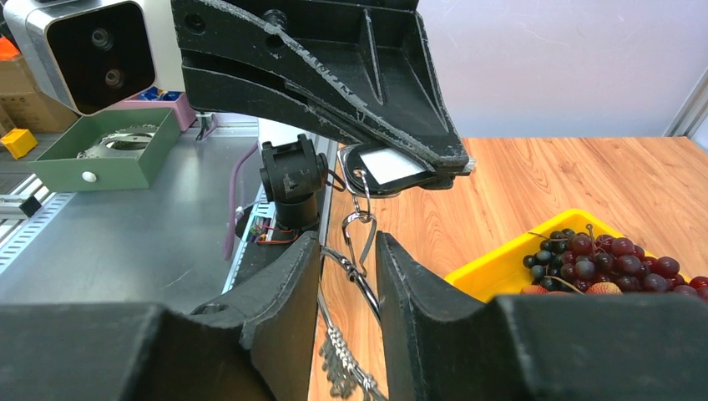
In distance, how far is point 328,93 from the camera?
0.13m

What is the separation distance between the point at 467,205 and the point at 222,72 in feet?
1.67

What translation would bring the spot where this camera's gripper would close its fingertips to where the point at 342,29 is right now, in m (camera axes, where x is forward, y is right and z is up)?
(0.005, 0.003, 0.091)

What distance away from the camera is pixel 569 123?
0.76 m

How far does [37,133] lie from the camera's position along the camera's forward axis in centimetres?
236.9

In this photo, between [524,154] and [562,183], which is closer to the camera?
[562,183]

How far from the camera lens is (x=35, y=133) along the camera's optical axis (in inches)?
93.08

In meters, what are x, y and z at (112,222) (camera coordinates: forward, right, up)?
(0.584, -0.392, -0.040)

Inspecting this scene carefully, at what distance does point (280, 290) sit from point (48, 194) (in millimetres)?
766

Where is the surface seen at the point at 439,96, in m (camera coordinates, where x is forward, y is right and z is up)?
(0.138, 0.034, 0.039)

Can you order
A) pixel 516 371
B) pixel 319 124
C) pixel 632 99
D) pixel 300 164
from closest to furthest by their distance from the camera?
1. pixel 516 371
2. pixel 319 124
3. pixel 300 164
4. pixel 632 99

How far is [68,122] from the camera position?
2388 millimetres

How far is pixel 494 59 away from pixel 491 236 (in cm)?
35.9

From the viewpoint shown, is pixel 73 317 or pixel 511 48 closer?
pixel 73 317

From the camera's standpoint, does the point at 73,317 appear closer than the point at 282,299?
Yes

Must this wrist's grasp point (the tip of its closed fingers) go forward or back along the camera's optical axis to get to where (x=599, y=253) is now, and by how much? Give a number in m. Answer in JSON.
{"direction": "forward", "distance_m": 0.246}

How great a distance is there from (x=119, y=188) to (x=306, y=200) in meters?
0.38

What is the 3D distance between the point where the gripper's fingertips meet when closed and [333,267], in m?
0.37

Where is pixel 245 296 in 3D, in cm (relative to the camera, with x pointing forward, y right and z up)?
(8.2, -2.4, -2.2)

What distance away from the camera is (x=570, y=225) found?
0.48 metres

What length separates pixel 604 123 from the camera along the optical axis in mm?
754

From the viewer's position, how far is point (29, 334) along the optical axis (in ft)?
0.11

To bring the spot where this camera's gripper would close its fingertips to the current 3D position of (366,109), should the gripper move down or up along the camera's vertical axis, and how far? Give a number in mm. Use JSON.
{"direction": "up", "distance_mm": 50}

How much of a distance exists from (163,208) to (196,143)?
0.20 m

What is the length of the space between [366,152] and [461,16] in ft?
2.07

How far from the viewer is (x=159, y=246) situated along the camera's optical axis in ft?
1.79

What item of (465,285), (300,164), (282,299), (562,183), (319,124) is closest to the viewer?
(282,299)
